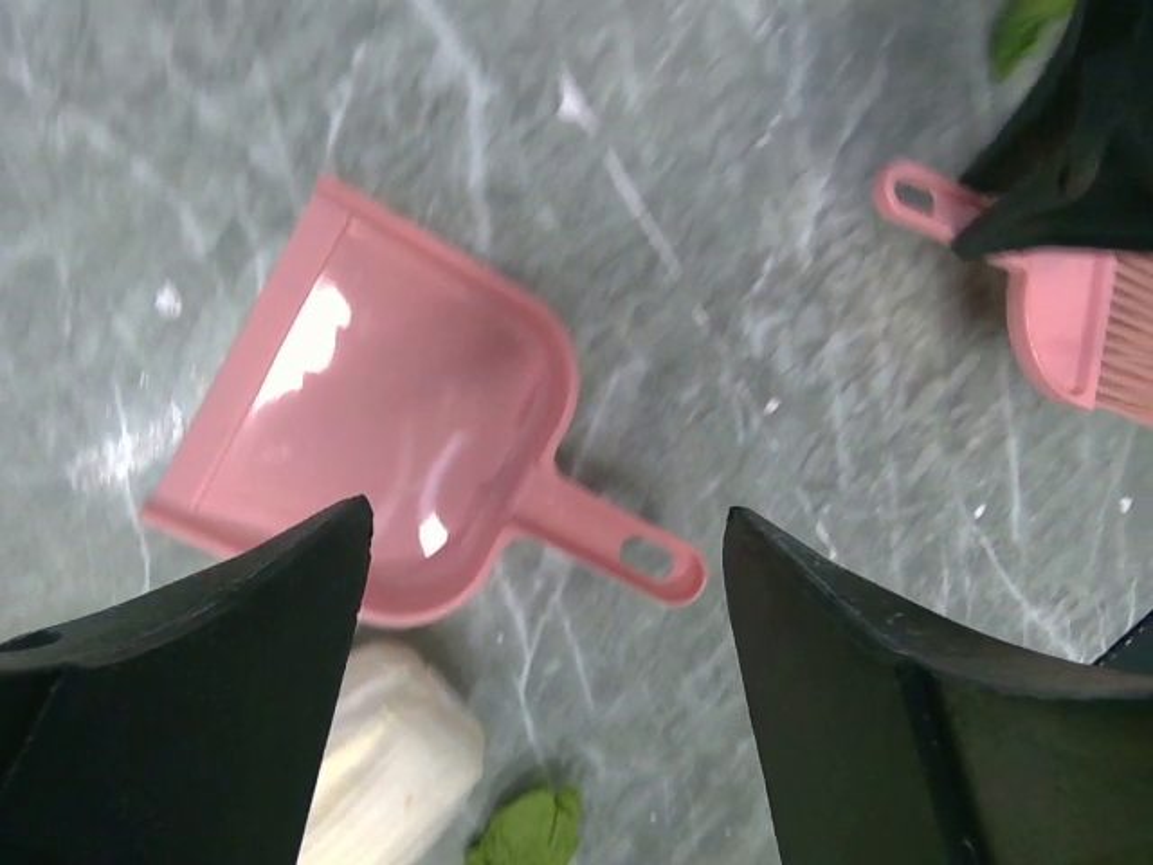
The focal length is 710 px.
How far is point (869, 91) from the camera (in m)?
0.329
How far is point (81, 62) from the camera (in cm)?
24.4
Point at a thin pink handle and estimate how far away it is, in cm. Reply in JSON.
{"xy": [559, 512], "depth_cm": 27.8}
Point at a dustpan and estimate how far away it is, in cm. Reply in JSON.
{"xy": [393, 373], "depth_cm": 28.4}
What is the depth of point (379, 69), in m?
0.271
